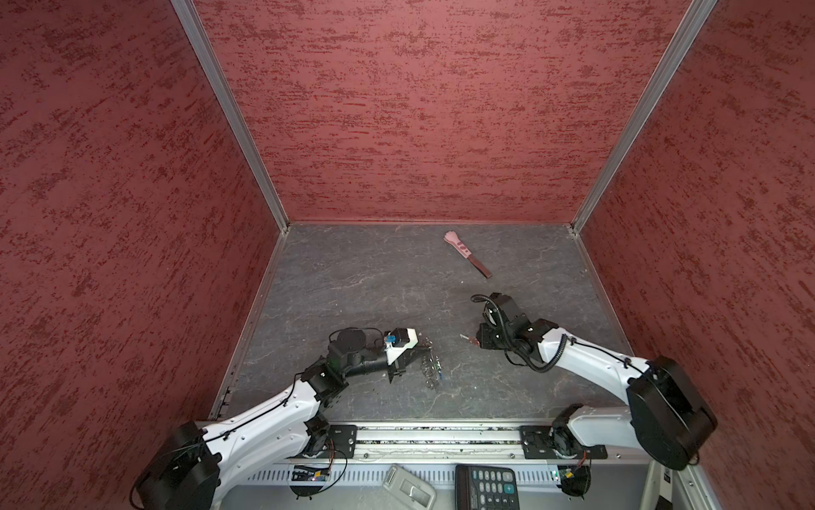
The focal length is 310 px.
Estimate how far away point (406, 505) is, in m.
0.650
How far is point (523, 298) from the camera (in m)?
1.021
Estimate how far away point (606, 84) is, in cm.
86.6
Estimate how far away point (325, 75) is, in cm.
84.3
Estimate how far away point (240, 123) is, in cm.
93.2
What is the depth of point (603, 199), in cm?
111.5
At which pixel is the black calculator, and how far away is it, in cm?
(476, 487), 67.6 cm
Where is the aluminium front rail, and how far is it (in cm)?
(377, 442), 76.4 cm
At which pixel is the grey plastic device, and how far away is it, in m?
(415, 491), 0.683 m
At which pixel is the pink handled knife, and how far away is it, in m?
(451, 237), 1.153 m
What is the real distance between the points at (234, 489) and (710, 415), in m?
0.898
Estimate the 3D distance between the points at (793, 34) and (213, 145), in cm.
128.6
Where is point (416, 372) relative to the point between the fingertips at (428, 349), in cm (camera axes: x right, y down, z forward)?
-2.8, 10.9, 14.4
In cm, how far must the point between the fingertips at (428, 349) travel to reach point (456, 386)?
19.9
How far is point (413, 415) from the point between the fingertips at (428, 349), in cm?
21.2
